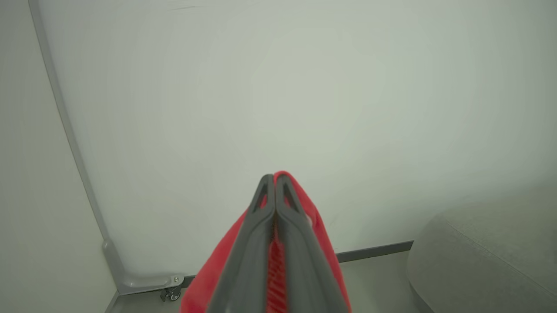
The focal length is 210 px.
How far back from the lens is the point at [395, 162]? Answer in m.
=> ~0.75 m
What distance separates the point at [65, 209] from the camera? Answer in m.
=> ~0.51 m
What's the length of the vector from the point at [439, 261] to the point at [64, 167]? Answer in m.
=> ~0.99 m
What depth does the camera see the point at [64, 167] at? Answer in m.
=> ~0.53 m
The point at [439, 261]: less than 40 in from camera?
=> yes
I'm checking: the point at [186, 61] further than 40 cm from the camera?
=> yes
